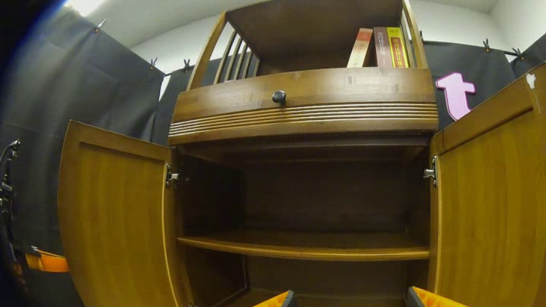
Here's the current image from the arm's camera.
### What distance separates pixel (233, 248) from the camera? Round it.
It's about 0.44 metres away.

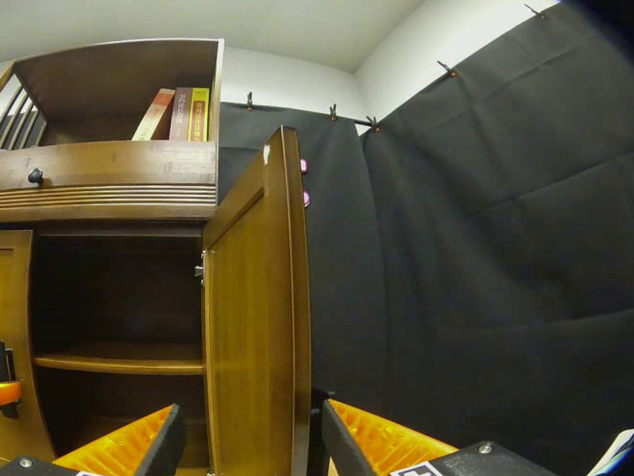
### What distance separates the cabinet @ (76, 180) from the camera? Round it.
It's about 0.34 metres away.

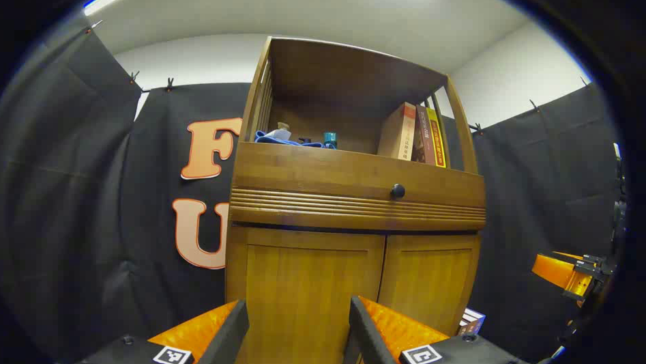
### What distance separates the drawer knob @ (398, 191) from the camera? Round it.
It's about 0.37 metres away.

